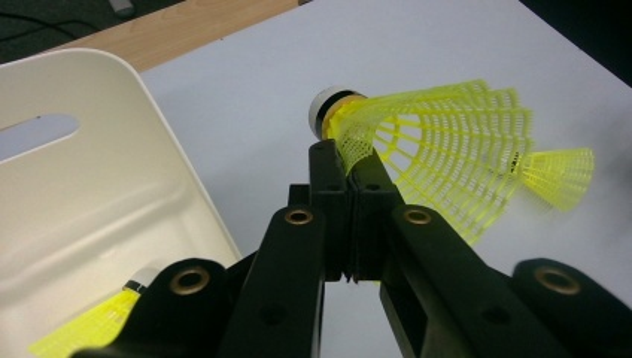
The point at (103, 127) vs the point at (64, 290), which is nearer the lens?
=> The point at (103, 127), it seems.
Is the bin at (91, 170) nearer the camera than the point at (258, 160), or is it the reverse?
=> Pretty sure it's the bin at (91, 170).
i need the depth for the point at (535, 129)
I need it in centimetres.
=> About 37.6 cm from the camera.
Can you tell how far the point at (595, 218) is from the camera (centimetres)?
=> Around 33.7 cm.
